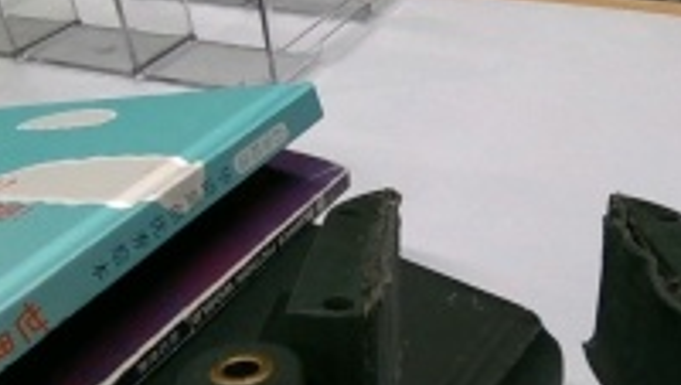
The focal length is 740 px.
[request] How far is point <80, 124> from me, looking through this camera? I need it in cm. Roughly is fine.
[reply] 23
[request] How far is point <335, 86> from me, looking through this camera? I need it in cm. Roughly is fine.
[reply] 36
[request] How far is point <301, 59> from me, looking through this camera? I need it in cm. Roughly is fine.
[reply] 39
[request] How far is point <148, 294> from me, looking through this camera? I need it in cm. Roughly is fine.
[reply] 17
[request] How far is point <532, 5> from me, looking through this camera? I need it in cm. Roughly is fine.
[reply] 43
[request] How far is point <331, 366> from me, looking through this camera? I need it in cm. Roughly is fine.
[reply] 8
